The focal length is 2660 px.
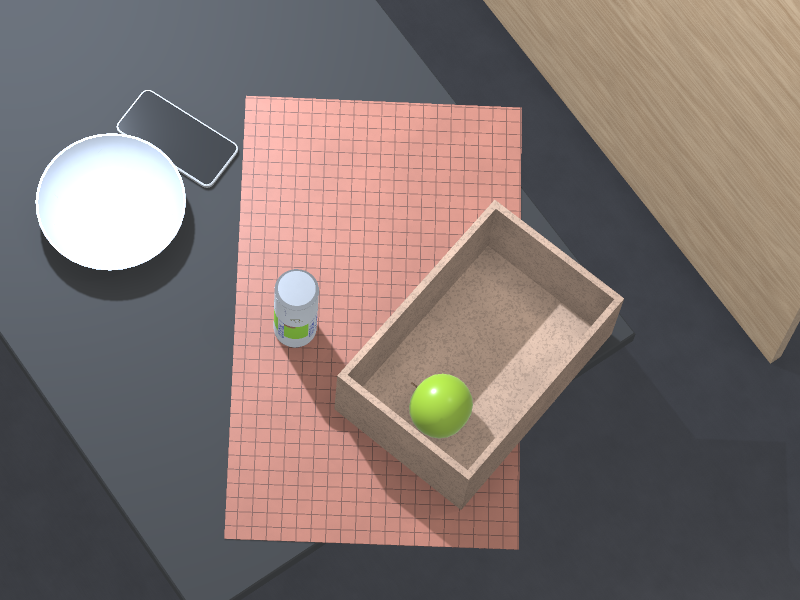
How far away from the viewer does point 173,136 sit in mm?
3377

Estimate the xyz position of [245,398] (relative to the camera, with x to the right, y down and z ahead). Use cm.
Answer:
(-18.9, 12.1, 326.0)

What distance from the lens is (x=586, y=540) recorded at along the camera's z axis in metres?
3.867

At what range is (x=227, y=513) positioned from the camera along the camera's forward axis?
320.5cm

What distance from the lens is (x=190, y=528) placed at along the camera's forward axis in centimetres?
319.7

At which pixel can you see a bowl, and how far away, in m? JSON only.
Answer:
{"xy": [110, 201], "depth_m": 3.344}

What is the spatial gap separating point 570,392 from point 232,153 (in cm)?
80.9

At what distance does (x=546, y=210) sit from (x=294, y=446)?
3.095 feet

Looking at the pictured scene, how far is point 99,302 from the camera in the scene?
329.8 centimetres

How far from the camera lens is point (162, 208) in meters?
3.337

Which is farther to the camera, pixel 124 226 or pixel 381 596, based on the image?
pixel 381 596

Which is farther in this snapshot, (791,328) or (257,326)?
(791,328)

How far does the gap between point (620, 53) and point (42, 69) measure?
0.881 m

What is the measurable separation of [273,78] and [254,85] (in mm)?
26

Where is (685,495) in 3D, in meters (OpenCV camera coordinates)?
(0.418, 0.287, 3.900)

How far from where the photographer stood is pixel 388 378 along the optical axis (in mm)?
3276

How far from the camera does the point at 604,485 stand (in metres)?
3.899
